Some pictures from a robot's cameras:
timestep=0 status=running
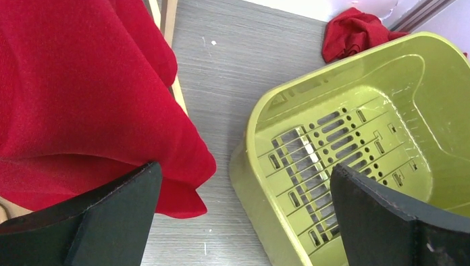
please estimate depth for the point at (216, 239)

41.5 cm

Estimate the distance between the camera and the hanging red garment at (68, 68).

9.4 cm

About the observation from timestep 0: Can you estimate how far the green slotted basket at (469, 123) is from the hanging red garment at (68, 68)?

53.8 cm

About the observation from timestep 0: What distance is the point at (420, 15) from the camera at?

56.9 cm

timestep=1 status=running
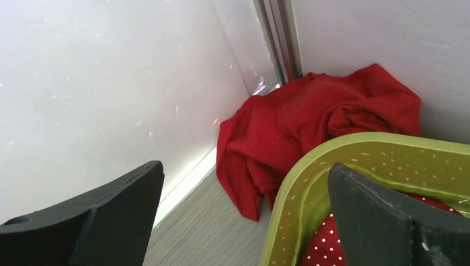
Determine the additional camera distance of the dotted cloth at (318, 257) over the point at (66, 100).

4.7 cm

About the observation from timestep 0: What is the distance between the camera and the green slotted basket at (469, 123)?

43.3 cm

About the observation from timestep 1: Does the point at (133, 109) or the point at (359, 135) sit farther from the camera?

the point at (133, 109)

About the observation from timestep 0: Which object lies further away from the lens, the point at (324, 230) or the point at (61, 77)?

the point at (324, 230)

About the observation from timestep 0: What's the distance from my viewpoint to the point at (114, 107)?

11.0 cm

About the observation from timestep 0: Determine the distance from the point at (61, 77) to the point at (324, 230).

42.8 cm

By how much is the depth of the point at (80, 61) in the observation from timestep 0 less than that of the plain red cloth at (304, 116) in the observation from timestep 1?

21.4 cm

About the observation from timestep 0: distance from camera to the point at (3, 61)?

9.0 cm

